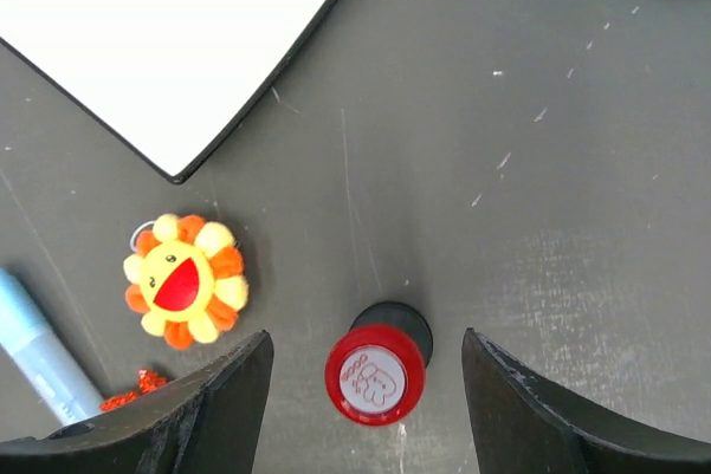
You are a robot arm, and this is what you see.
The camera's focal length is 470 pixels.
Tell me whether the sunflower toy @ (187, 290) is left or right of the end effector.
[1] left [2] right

1

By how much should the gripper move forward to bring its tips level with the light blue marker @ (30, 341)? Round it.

2 inches

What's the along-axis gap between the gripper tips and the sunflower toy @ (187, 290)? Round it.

2 inches

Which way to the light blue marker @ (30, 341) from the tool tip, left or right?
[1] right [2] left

2

